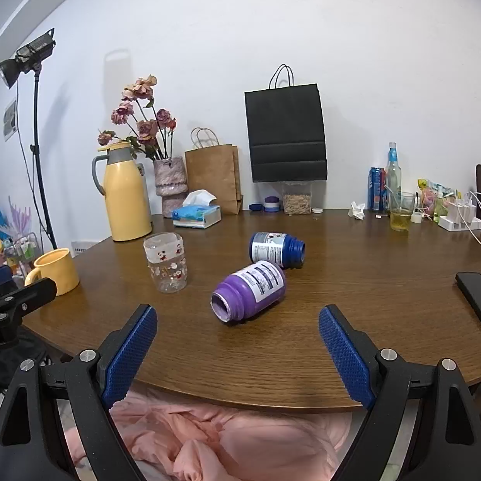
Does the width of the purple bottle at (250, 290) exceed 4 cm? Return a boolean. true
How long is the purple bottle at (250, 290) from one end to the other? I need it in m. 0.109 m
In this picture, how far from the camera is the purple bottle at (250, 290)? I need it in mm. 290 mm
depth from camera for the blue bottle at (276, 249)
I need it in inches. 16.5 in
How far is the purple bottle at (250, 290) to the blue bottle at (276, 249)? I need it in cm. 14.6 cm
